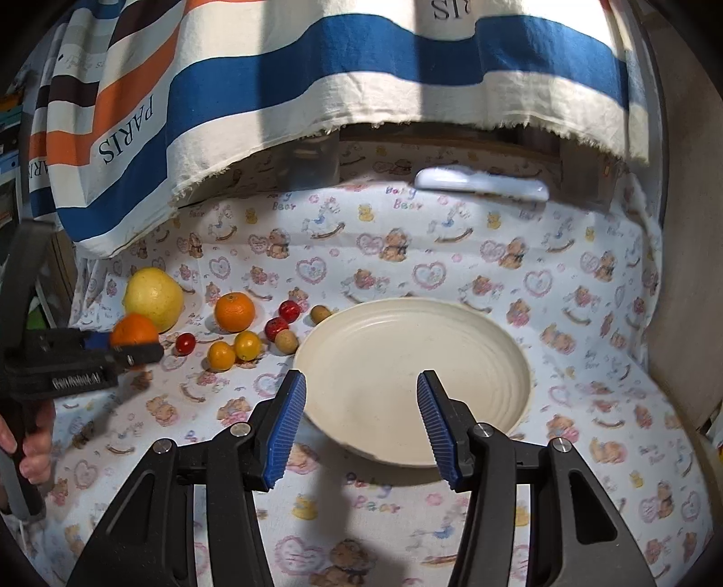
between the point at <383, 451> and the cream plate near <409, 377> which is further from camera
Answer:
The cream plate near <409, 377>.
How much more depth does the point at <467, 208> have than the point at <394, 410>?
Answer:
5.4 cm.
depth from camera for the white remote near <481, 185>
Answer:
23.2 cm.
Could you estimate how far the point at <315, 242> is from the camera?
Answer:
29.6 cm.
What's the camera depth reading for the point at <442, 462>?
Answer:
7.2 cm.
